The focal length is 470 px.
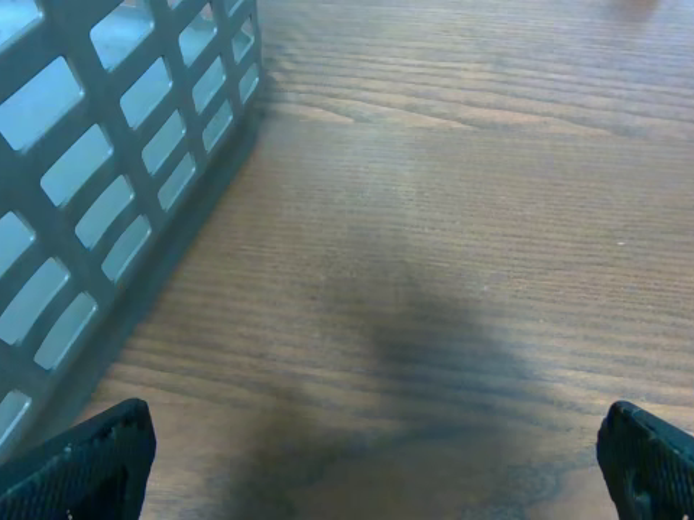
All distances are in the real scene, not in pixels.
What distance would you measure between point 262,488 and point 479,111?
0.807 feet

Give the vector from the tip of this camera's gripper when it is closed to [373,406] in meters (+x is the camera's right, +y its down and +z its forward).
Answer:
(0.007, 0.028, 0.102)

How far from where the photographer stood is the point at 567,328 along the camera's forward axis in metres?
0.212

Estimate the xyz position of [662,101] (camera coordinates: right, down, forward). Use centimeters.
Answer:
(20.8, -10.4, 29.5)

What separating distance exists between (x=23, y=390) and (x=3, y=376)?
14mm

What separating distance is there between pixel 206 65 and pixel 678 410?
0.242m

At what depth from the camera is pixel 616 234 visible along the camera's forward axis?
0.785ft

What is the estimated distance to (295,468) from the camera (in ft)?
0.608

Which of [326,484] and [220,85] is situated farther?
[220,85]

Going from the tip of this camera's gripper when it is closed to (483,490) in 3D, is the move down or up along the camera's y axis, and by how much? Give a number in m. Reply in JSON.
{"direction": "down", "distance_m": 0.055}

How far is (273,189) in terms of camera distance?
10.51 inches

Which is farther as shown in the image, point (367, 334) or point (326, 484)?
point (367, 334)

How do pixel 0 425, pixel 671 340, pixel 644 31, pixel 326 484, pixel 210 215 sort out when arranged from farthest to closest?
pixel 644 31, pixel 210 215, pixel 671 340, pixel 326 484, pixel 0 425

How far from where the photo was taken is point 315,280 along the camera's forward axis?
232mm

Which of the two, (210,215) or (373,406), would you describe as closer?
(373,406)

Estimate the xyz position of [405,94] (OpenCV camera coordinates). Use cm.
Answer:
(3.9, -11.0, 30.9)

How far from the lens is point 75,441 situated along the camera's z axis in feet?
0.259

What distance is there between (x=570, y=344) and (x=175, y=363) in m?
0.177

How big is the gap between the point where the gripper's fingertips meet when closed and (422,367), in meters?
0.115

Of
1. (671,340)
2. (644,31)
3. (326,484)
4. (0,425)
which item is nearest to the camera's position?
(0,425)

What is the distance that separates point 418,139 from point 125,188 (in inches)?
6.82

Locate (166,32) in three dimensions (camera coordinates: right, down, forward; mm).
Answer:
(-61, -77, 161)

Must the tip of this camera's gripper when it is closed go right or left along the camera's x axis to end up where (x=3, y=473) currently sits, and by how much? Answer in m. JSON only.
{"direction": "left", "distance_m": 0.053}

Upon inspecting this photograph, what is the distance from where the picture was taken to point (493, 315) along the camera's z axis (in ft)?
0.713

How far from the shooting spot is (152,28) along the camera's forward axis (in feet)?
0.503

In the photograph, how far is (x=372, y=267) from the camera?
23.5 centimetres
